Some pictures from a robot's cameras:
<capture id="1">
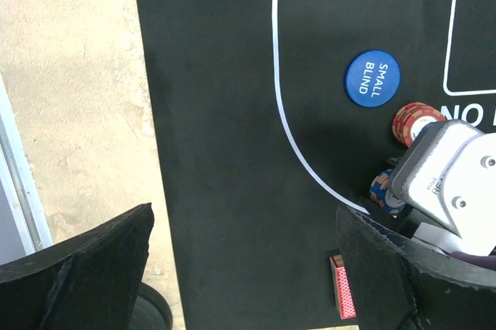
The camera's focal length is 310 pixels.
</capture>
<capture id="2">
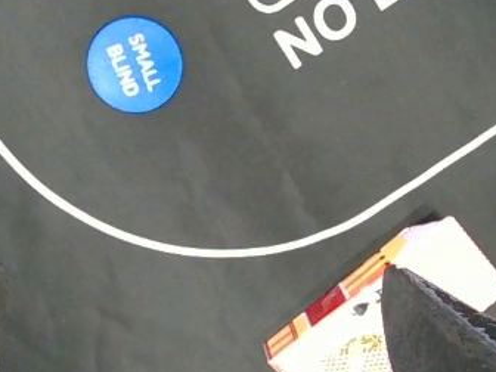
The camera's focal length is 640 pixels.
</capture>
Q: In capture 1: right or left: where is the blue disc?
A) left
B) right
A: B
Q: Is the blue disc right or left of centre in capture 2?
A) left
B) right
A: A
